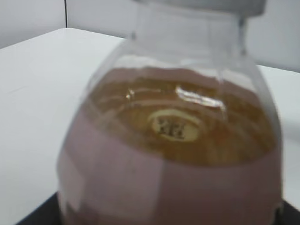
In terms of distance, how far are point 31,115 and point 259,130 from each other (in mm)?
241

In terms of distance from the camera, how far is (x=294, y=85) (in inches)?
16.81

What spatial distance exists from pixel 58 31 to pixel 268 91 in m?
0.383

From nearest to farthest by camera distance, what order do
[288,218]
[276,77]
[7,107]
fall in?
1. [288,218]
2. [7,107]
3. [276,77]

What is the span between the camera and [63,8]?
60.6 cm

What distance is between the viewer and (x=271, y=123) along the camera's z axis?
32.9cm

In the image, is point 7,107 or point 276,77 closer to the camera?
point 7,107

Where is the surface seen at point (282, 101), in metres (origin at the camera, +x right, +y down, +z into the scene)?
(0.174, -0.014, 0.372)

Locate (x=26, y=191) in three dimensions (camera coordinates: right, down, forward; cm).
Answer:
(-8.6, 5.5, 20.7)

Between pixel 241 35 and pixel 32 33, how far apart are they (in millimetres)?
390

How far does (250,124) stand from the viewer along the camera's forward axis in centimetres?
32.5

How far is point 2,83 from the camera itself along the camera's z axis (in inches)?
13.48

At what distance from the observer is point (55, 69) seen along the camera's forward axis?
39.5 cm

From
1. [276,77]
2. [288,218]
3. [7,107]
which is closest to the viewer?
[288,218]

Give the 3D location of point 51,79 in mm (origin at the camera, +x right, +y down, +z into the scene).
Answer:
(-124, -42, 367)

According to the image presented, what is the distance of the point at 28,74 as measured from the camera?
37.3 cm

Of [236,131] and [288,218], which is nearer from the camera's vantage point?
[288,218]

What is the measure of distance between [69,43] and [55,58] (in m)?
0.077

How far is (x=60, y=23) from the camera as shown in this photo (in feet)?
2.003

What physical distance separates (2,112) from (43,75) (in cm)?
9.7

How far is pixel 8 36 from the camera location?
0.512 meters

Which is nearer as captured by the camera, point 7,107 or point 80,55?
point 7,107

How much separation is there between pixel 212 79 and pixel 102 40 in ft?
0.753
